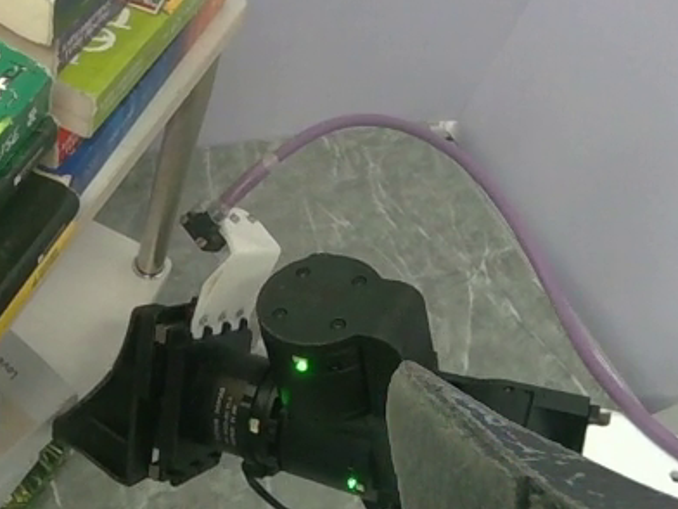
Q: Depth-wise, how much farther is the spot at x=564, y=80 than the spot at x=30, y=364?
A. 95.0 inches
B. 19.3 inches
C. 32.8 inches
D. 55.8 inches
A: B. 19.3 inches
Q: what is distance of the spot at x=454, y=16 to the camera
A. 36.1 inches
B. 13.0 inches
C. 21.7 inches
D. 7.8 inches
A: A. 36.1 inches
Q: Determine whether the spot at x=173, y=376 or the spot at x=159, y=177 is closer to the camera.
A. the spot at x=159, y=177
B. the spot at x=173, y=376
A: B. the spot at x=173, y=376
Q: What depth would a depth sensor at the camera report for the spot at x=170, y=314?
A. 15.5 inches
B. 7.9 inches
A: A. 15.5 inches
Q: I'd like the distance from the camera to the spot at x=459, y=38.
A. 37.7 inches
B. 25.1 inches
A: A. 37.7 inches
